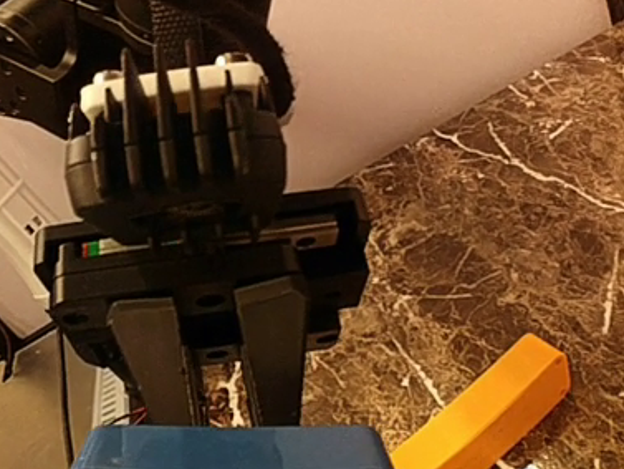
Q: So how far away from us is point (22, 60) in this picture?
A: 20.3 centimetres
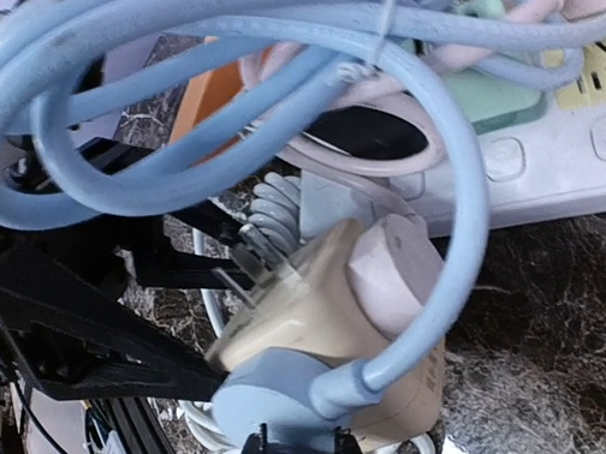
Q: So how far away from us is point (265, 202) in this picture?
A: 21.5 centimetres
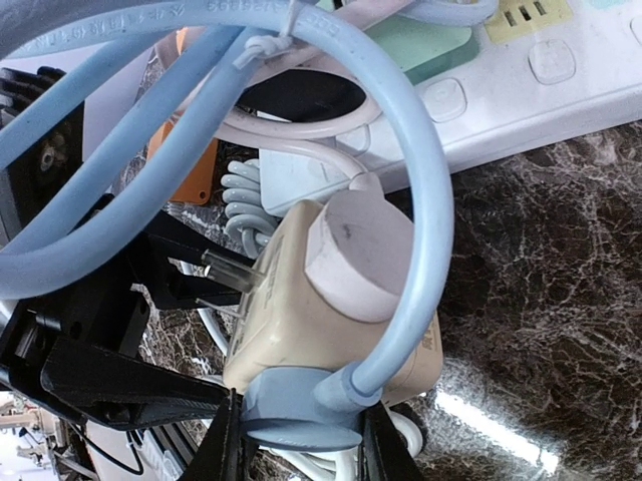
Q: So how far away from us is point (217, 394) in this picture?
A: 10.8 centimetres
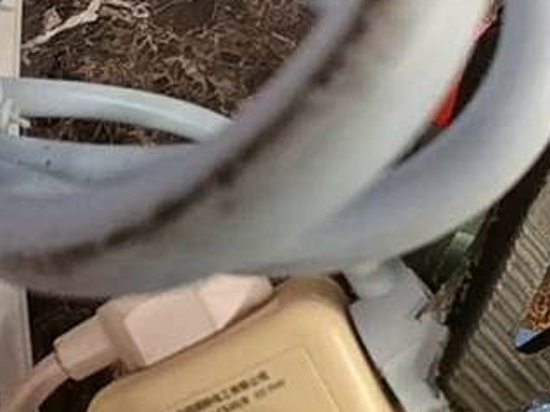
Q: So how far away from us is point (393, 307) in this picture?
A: 10.2 centimetres
